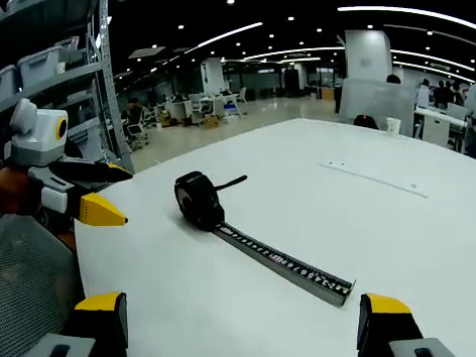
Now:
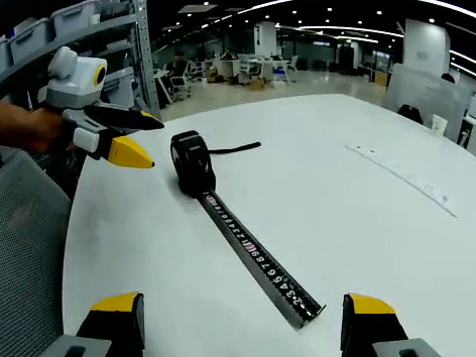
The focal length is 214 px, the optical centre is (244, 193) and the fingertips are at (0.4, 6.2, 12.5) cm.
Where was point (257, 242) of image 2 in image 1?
[281, 253]
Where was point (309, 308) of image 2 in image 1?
[344, 287]
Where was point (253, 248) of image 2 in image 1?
[280, 259]
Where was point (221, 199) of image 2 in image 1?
[234, 227]
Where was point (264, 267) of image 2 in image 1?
[296, 270]
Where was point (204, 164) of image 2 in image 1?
[214, 200]
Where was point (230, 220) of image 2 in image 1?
[250, 242]
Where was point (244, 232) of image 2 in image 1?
[267, 249]
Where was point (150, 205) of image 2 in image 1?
[166, 246]
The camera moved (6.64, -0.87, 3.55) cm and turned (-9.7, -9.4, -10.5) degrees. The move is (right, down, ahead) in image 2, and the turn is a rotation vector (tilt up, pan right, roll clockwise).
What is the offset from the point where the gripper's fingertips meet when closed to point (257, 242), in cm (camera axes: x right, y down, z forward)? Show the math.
Same point in image 1: (281, 253)
Lens distortion: small
With the camera's turn undone = (281, 253) rotated by (9.7, 9.4, 10.5) degrees = (308, 226)
Disparity in x = 308 - 257 = 51 px
Pixels from centre = 308 - 244 = 64 px
Depth = (focal length * move right - pixels from centre * move ahead) / disparity = (214 * 6.64 - 64 * 3.55) / 51 = (1420.96 - 227.2) / 51 = 1193.76 / 51 = 23.4 cm
Right of the camera ≈ 1.5 cm
Down from the camera ≈ 5.5 cm
Offset = (right, down, depth) - fingertips = (1.5, 5.5, 23.4) - (0.4, 6.2, 12.5) = (1.1, -0.7, 10.9) cm
Is that point where the fingertips would close? no
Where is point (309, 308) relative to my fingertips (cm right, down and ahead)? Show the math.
Same point in image 1: (344, 287)
Lens distortion: too large to triangulate
Estimated depth ≈ 16.0 cm
Right of the camera ≈ 5.7 cm
Down from the camera ≈ 10.0 cm
Offset = (right, down, depth) - fingertips = (5.7, 10.0, 16.0) - (0.4, 6.2, 12.5) = (5.3, 3.8, 3.5) cm
Is that point where the fingertips would close? no
